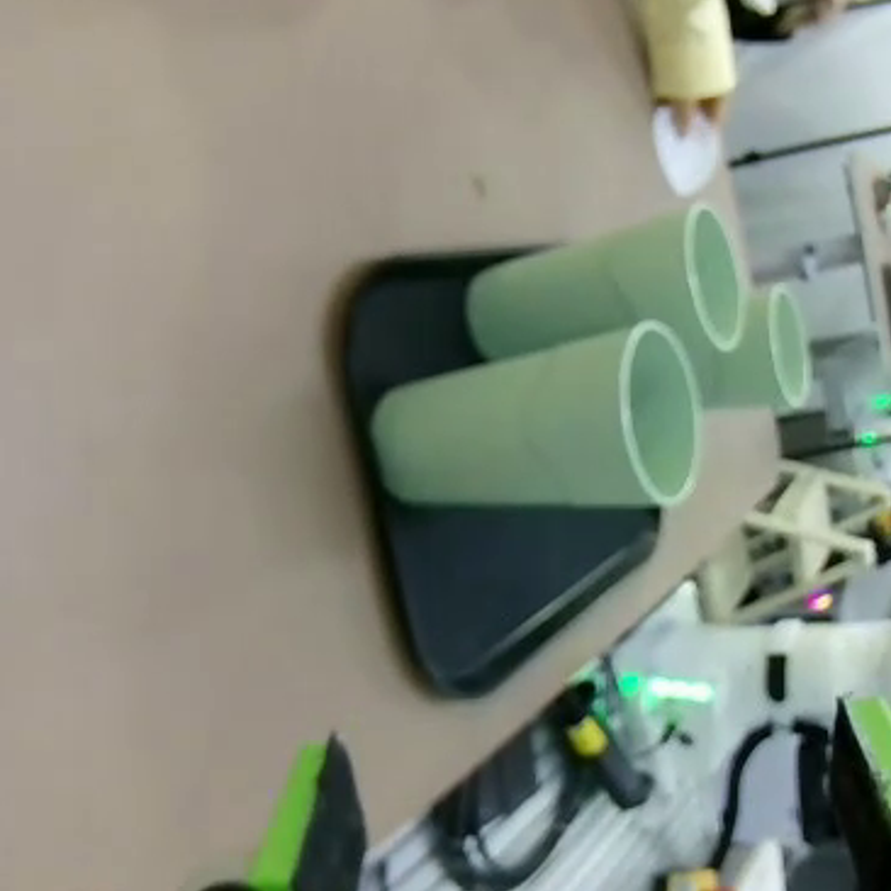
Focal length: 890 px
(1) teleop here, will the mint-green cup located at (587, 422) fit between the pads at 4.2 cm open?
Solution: nope
